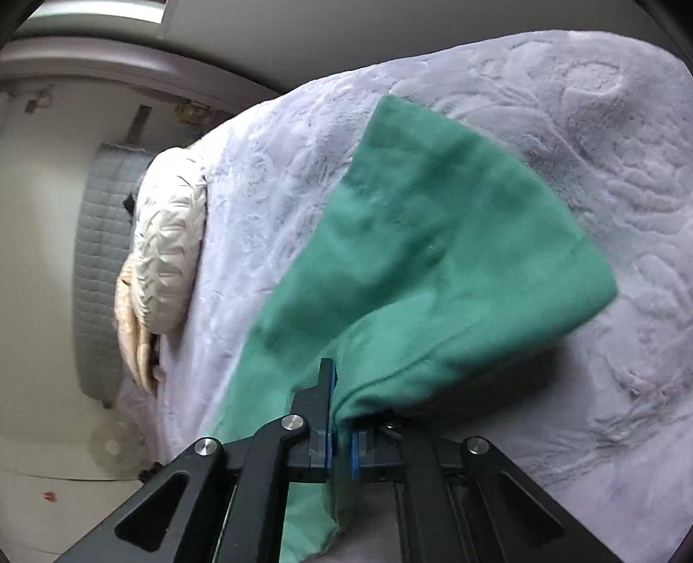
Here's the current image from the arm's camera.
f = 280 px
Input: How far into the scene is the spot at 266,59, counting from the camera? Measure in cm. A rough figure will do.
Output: Estimated at 88 centimetres.
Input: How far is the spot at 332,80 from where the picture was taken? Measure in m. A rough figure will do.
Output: Its depth is about 0.19 metres.
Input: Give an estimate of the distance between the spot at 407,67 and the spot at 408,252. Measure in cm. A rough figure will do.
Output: That's roughly 14 centimetres.
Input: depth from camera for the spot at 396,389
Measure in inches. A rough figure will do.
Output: Its depth is about 3 inches.
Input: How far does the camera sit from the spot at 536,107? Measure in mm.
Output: Maybe 97 millimetres.
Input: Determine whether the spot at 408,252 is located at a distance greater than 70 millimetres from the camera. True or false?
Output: True.
